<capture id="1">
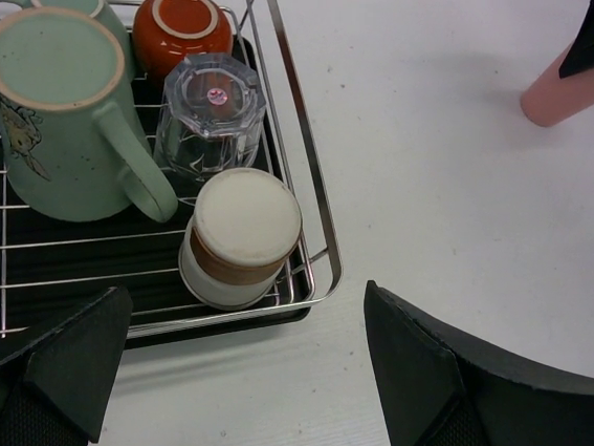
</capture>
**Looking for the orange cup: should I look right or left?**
left

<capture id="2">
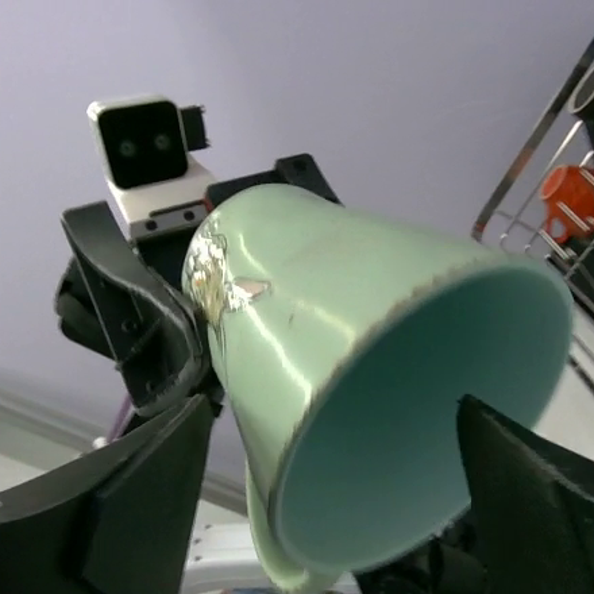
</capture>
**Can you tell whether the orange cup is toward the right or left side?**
right

